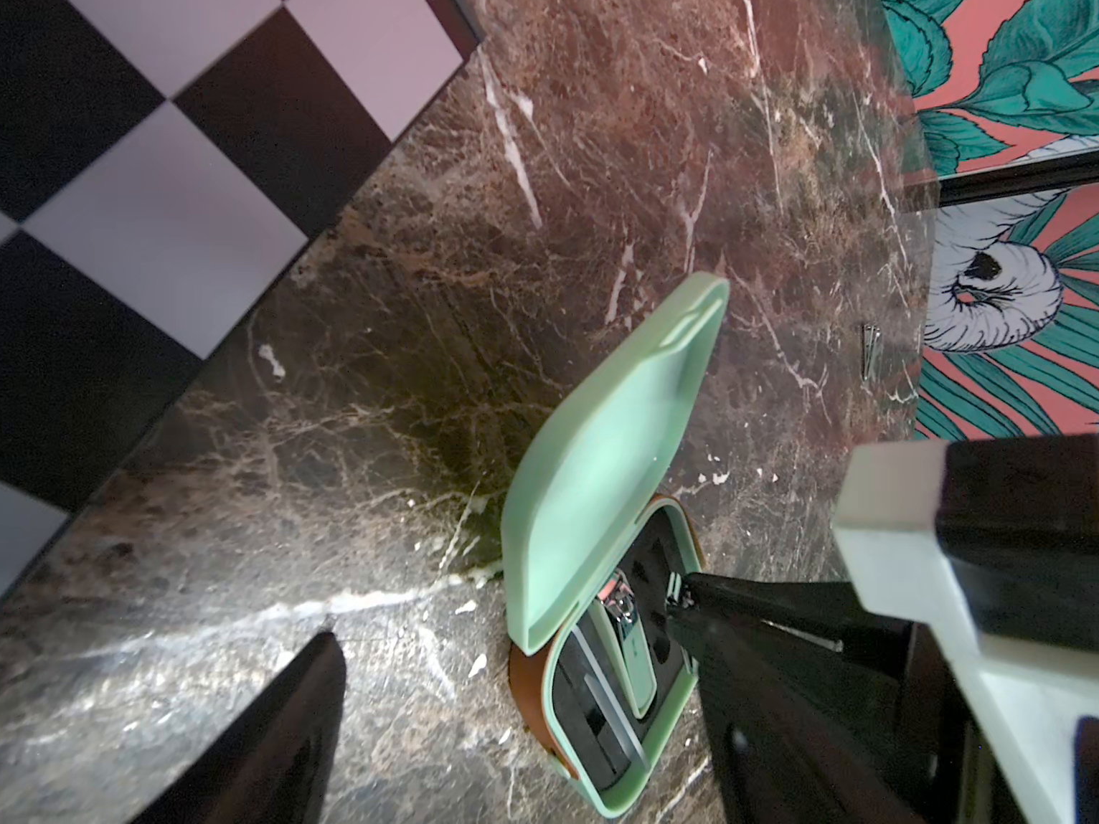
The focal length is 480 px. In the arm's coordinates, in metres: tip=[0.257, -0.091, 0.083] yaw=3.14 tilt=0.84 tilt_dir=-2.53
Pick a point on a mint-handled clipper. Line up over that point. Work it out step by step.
Mint-handled clipper: pixel (614, 613)
Spot straight below the gripper: (365, 555)
Gap right in the picture ≈ 0.100 m
Gap up in the picture ≈ -0.043 m
Picture right, in the arm's axes = (cos(yaw), sin(yaw)) = (cos(3.14), sin(3.14)) = (-1.000, 0.002)
Picture up, in the arm's axes = (-sin(yaw), cos(yaw)) = (-0.002, -1.000)
Move = gap right * picture right + gap up * picture up = 0.100 * (-1.000, 0.002) + (-0.043) * (-0.002, -1.000) = (-0.100, 0.043) m
New position = tip + move = (0.257, -0.091) + (-0.100, 0.043) = (0.157, -0.048) m
Length of the move = sqrt((-0.100)^2 + 0.043^2) = 0.109 m
Lined up to begin with (within 0.02 m)? 0.109 >= 0.02, so no
